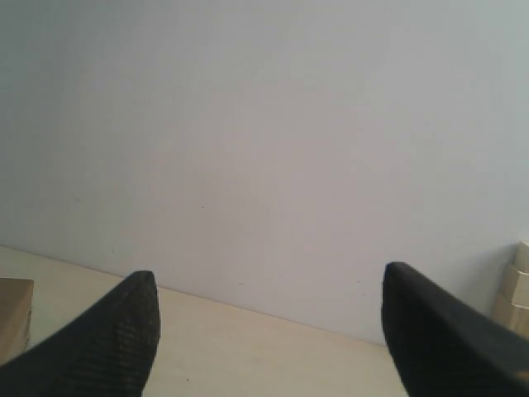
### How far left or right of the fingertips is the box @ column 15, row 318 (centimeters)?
23.7 cm left.

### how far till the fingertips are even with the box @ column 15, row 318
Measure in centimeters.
22.6 cm.

